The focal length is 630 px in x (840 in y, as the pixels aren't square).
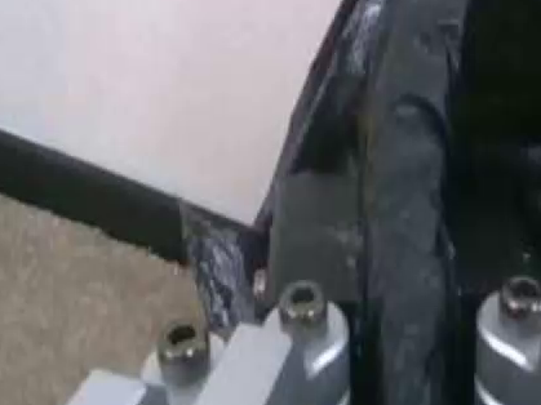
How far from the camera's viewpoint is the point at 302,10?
0.487 meters

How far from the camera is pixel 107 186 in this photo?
1.960ft

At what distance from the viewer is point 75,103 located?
56.8 centimetres

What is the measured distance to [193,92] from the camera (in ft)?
1.783

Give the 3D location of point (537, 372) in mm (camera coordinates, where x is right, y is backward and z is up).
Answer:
(38, -88, -18)

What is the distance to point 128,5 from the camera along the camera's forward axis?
50.8 cm

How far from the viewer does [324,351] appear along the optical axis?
3.85 inches

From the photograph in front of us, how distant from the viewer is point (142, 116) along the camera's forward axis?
56.4cm

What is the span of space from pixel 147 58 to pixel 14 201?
0.178 m

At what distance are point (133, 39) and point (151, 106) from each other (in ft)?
0.170

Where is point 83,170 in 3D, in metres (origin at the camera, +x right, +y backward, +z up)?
(-0.168, -0.594, 0.023)

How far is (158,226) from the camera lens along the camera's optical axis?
23.92 inches

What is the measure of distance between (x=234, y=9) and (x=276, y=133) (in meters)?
0.096

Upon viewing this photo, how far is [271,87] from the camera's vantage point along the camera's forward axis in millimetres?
529

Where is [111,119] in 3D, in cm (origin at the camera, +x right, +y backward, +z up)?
(-13.8, -57.1, 5.6)

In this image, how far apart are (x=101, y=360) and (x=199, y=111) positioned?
0.574ft
